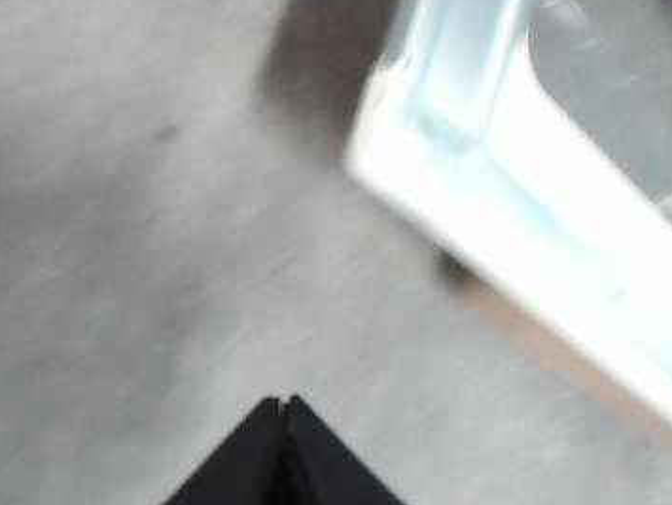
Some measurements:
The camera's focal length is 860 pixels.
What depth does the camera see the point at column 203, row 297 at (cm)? 18
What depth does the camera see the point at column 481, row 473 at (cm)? 25
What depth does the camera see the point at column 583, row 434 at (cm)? 29
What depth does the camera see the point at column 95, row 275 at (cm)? 17
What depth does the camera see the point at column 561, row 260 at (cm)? 20
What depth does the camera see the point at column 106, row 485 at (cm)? 17
